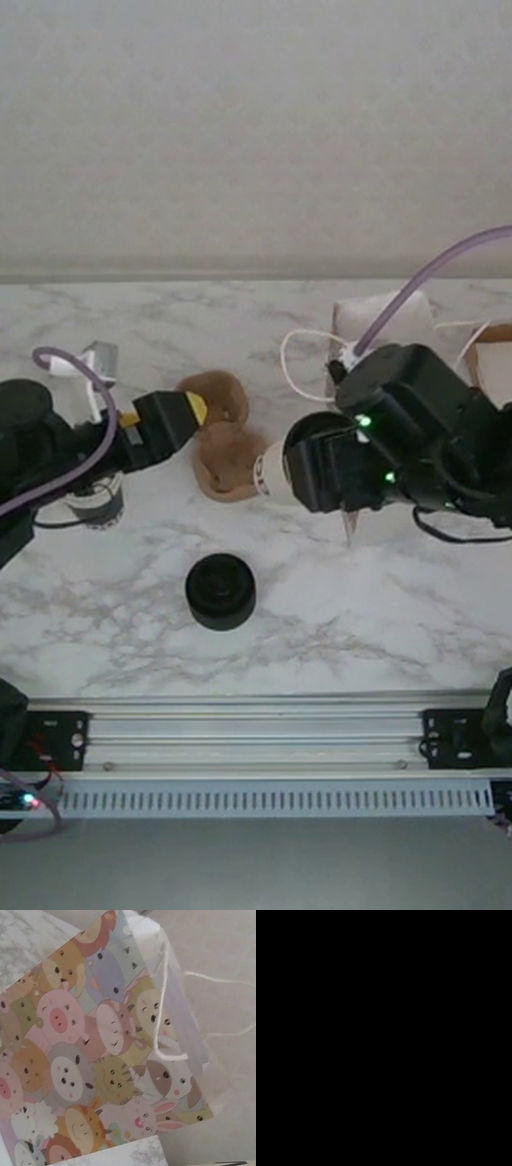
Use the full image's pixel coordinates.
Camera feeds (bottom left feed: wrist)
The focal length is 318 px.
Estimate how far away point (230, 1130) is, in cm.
73.6
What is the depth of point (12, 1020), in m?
0.371
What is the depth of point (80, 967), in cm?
31.3
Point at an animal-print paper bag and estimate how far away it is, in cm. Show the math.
Pixel: (93, 1047)
Opposite edges: (53, 952), (126, 1141)
Size in pixels = sqrt((126 - 53)^2 + (1141 - 952)^2) = 203 px
Physical size: about 20.8 cm
Depth = focal length * physical size / size in pixels = 318 * 20.8 / 203 = 32.6 cm
